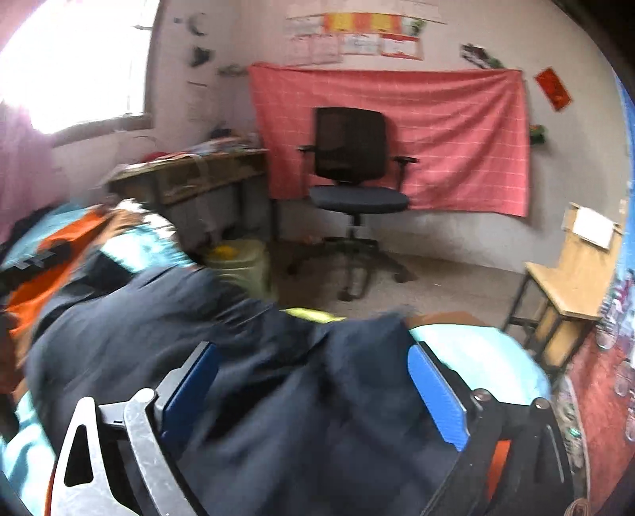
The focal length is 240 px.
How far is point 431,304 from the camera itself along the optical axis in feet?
3.801

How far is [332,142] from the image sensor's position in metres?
1.223

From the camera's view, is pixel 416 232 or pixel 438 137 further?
pixel 416 232

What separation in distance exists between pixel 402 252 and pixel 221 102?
165.3cm

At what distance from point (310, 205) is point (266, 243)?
43.3 cm

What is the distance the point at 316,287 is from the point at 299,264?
0.221 metres

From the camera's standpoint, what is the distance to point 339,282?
1343 mm

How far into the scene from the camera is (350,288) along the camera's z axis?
4.244 ft

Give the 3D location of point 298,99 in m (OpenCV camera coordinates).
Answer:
(-0.104, -1.109, 1.248)

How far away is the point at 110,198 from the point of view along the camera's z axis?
0.645 metres

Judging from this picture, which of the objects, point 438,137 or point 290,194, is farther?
point 290,194

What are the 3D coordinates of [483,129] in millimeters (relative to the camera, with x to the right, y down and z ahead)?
(1058, -913, 1060)

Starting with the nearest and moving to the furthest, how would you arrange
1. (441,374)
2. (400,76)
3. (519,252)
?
(441,374), (400,76), (519,252)

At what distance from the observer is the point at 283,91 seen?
1.233 meters

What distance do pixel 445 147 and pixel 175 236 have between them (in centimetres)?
150.7

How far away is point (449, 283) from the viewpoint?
1.321m

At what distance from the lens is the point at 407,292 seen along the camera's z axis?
1253mm

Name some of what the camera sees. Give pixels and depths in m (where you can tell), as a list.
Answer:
- yellow-green bin (238, 258): 0.876 m
- wooden stool (566, 285)
- cluttered table (191, 170): 0.821 m
- office chair (349, 166): 1.290 m
